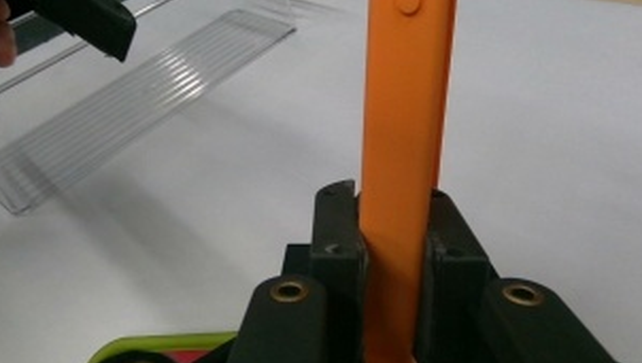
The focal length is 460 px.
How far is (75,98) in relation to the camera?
1.187ft

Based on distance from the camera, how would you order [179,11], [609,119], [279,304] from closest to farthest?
1. [279,304]
2. [609,119]
3. [179,11]

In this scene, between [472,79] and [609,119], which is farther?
[472,79]

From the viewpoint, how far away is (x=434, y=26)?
67 millimetres

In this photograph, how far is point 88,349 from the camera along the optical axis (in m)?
0.213

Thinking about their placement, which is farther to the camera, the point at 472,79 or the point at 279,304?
the point at 472,79

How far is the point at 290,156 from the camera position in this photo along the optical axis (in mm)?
276

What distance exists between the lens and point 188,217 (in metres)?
0.258

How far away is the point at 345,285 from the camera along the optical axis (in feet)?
0.242

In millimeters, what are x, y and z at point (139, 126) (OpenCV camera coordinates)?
(-131, -40, 337)

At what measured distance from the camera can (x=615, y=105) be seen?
0.802 feet

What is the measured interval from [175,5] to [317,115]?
15.2 cm

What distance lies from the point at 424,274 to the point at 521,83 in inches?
9.18

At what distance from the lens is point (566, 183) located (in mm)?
216

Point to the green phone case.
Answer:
(203, 349)

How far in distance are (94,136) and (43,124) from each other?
0.173 ft

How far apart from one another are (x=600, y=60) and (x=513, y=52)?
5.1 cm

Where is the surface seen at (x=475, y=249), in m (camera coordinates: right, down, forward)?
(0.025, 0.011, 0.074)

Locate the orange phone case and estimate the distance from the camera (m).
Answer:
(409, 122), 0.072 m
